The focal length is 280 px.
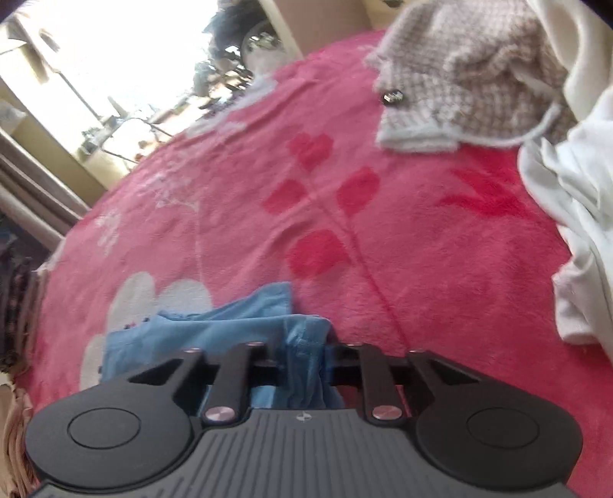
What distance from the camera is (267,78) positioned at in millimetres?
464

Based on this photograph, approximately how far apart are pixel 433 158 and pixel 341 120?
0.425ft

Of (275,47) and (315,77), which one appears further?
(275,47)

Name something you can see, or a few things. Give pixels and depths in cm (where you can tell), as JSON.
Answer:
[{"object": "checked knit", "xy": [467, 77], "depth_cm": 20.3}, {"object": "white garment", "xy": [574, 199]}]

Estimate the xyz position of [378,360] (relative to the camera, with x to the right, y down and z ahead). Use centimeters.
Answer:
(2.2, 3.0, 8.2)

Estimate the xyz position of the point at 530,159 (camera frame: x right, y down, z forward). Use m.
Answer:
(0.171, -0.078, 0.156)

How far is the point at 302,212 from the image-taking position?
24.7 cm

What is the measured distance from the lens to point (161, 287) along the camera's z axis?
271 millimetres

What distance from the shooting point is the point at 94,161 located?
4.944 ft

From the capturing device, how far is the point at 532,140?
0.17m

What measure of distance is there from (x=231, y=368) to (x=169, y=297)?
213 mm

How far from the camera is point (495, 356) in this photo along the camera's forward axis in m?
0.13

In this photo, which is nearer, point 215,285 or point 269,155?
point 215,285

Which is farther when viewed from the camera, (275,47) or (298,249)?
(275,47)

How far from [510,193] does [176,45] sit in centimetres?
290.3

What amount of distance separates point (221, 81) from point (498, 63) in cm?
203.2

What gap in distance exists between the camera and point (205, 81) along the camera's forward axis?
1665 millimetres

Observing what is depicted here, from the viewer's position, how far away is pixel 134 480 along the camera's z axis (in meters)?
0.03
